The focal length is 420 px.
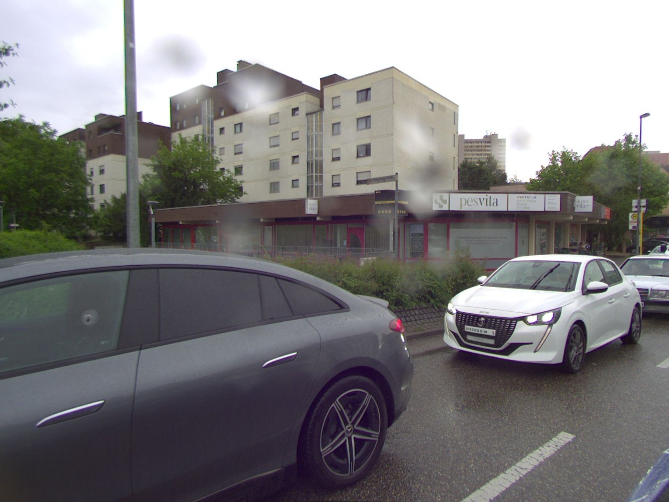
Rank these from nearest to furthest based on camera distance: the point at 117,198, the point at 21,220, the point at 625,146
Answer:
the point at 21,220, the point at 625,146, the point at 117,198

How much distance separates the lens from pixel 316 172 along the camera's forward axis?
1930 inches

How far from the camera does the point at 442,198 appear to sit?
65.8ft

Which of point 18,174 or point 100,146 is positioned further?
point 100,146

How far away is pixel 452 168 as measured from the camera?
1991 inches

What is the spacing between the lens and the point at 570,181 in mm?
40714

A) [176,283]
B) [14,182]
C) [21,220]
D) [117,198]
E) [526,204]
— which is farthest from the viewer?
[117,198]

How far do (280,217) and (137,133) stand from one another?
2246 centimetres

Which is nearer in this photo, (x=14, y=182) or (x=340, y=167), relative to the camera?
(x=14, y=182)

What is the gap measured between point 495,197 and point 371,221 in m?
6.89

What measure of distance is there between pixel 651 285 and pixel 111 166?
214 feet

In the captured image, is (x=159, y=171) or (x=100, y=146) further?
(x=100, y=146)

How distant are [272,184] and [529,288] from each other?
48.1m

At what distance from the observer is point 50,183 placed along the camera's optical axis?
36186mm

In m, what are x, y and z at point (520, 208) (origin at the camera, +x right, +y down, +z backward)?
(9.27, -2.06, -20.42)

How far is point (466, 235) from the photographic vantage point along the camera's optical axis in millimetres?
21535

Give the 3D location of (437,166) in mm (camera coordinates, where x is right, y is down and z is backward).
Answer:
(11820, -9367, -47343)

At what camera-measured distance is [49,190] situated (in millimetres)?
38141

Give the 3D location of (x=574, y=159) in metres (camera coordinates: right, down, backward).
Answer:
(23.91, -8.80, -40.72)

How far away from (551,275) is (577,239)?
31304 mm

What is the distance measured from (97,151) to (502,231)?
202 ft

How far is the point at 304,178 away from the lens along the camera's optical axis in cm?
4798

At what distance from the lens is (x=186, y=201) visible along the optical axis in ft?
130
